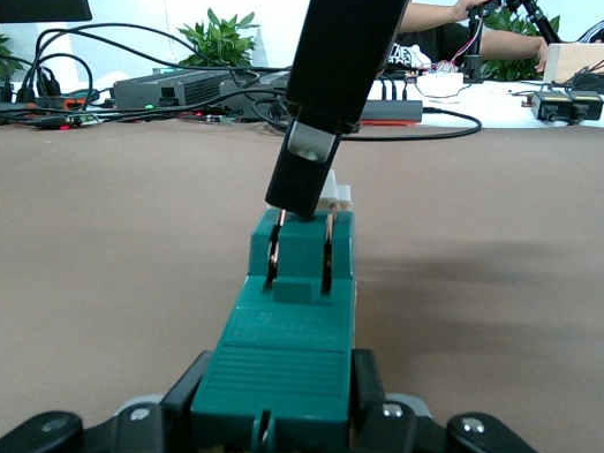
3D distance between point (210,438) and point (451,336) ... 12 cm.
point (108,226) range from camera ... 32 cm.
distance between point (553,72) and point (191,219) ... 110 cm.
straight-line distance point (108,226) to point (520,143) ... 43 cm.
range to point (210,438) ... 12 cm.
